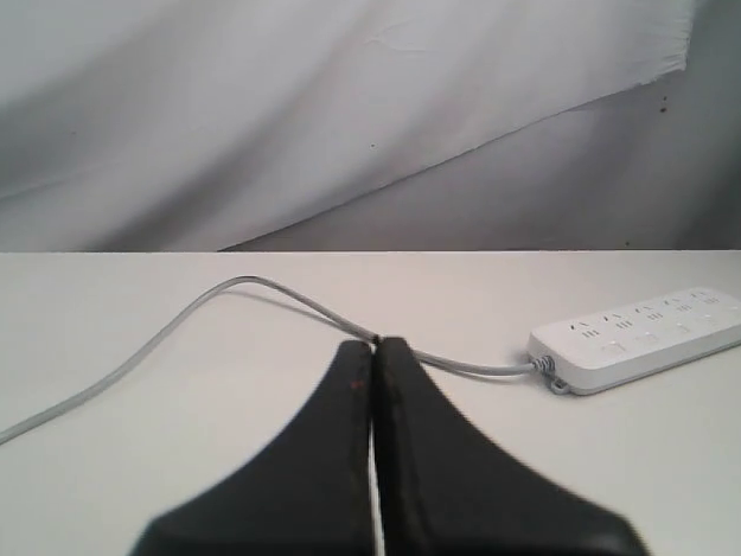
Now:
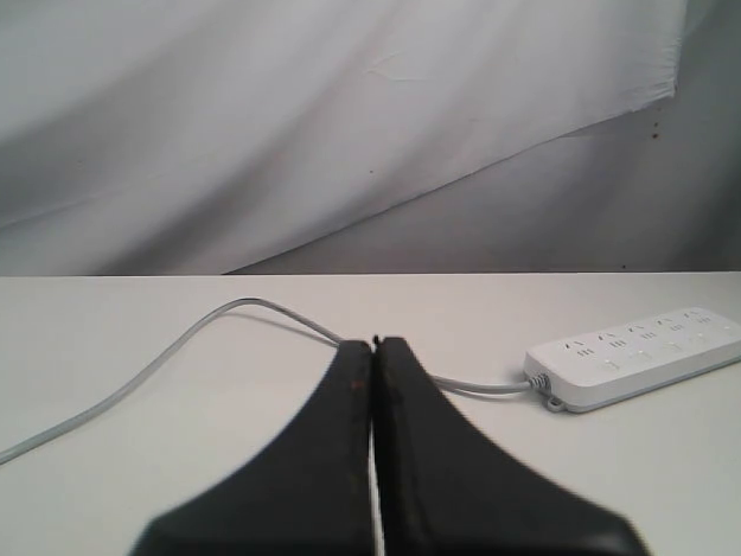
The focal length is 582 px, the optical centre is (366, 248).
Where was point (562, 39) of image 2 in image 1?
[571, 9]
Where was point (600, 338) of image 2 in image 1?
[606, 319]
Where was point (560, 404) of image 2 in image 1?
[564, 387]
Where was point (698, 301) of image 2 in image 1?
[705, 281]
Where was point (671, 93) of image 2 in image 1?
[682, 65]
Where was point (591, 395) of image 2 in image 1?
[595, 377]
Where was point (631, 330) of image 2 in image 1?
[637, 310]
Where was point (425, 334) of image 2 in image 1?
[427, 314]
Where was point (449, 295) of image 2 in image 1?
[452, 274]
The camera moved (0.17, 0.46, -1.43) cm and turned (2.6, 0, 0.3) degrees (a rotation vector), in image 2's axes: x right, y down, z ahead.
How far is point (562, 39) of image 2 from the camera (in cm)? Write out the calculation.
Same point in image 1: (571, 9)
Lens distortion: small
Without the rotation = (571, 9) rotated by (-2.6, 0, -0.3) degrees = (566, 38)
Disparity in x = 566 − 562 = 4 px, too small to triangulate
Depth by eye ≈ 93.6 cm
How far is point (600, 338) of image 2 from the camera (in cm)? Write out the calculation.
Same point in image 1: (606, 319)
Lens distortion: small
Without the rotation = (606, 319) rotated by (-2.6, 0, -0.3) degrees = (608, 345)
Disparity in x = 608 − 600 = 8 px, too small to triangulate
Depth by eye ≈ 55.7 cm
